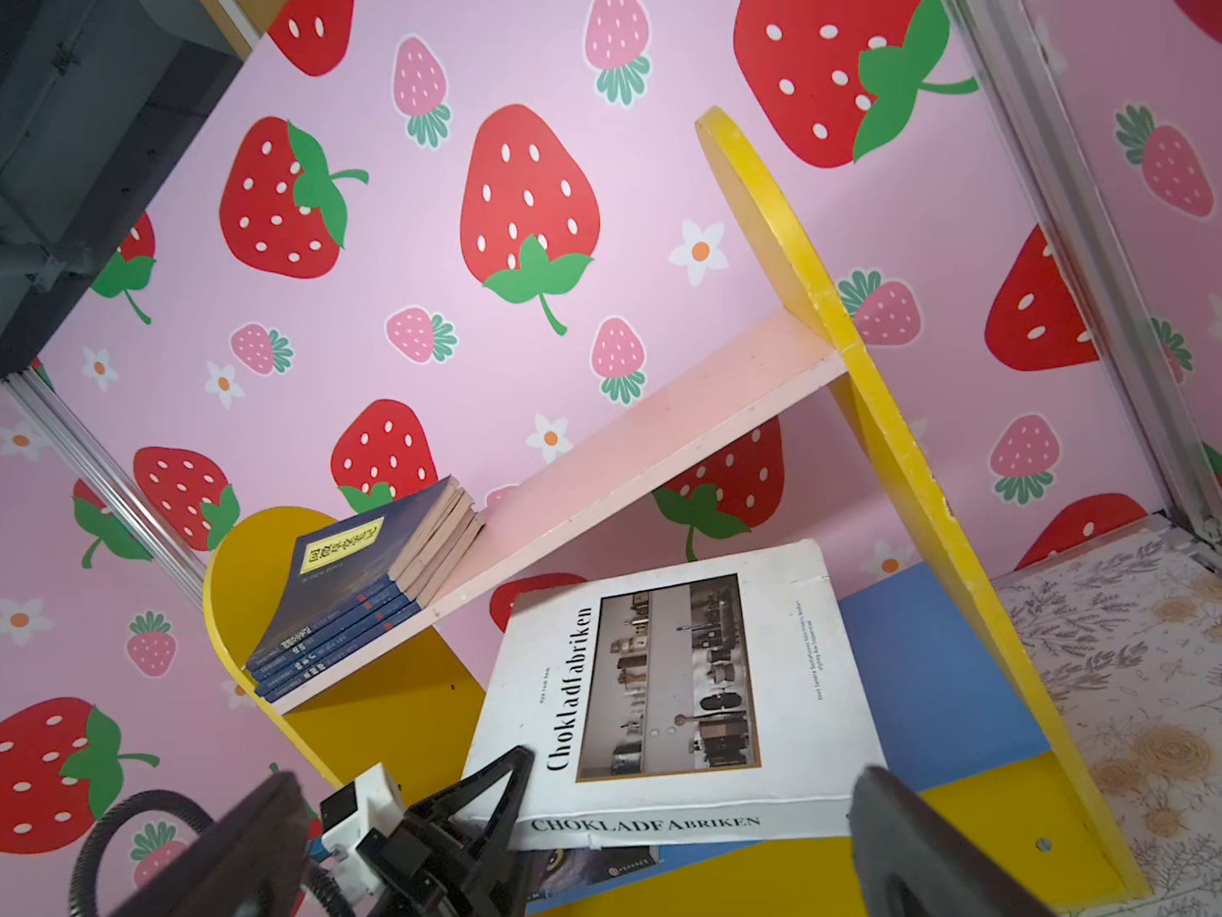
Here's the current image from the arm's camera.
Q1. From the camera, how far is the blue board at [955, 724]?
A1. Roughly 37.5 centimeters

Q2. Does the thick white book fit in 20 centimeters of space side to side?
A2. No

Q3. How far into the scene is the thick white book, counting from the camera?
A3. Roughly 35.7 centimeters

